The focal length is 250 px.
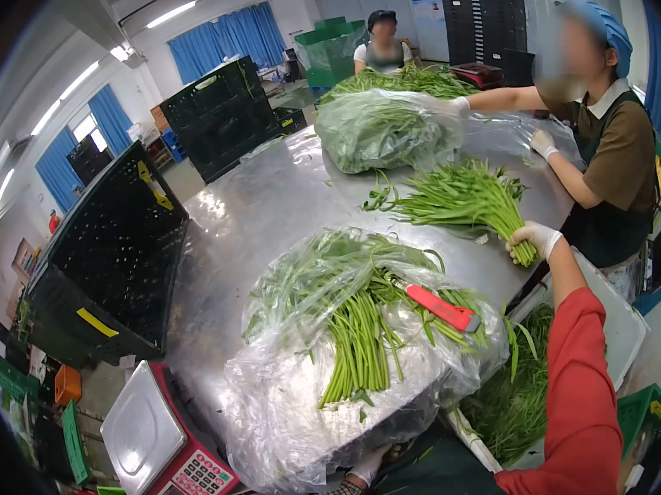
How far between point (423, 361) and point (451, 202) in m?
0.346

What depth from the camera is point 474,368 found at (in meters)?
0.301

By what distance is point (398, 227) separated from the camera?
0.557 meters

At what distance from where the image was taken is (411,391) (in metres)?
0.333

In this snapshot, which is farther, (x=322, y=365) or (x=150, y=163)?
(x=150, y=163)

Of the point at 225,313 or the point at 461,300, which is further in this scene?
the point at 225,313

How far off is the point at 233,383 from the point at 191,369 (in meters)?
0.172

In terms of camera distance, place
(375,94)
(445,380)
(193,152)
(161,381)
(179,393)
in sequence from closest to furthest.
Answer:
(445,380)
(161,381)
(179,393)
(375,94)
(193,152)

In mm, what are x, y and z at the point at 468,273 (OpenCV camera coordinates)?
(263, 49, 430)

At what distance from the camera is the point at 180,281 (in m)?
0.678

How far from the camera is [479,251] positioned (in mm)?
450

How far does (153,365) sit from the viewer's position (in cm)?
40.6

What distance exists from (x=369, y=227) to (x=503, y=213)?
0.988ft

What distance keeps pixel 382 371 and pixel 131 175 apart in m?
1.036

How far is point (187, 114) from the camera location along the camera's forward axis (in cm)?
112.6

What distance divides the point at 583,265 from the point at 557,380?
24.43 inches

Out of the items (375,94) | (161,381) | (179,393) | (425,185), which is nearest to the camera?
(161,381)

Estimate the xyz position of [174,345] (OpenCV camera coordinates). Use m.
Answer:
(-0.408, 0.249, 0.527)

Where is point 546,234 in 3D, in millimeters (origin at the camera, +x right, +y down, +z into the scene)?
(371, -25, 319)

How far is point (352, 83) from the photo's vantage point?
0.829 meters

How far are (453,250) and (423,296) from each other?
0.132 meters

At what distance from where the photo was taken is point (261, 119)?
1368mm
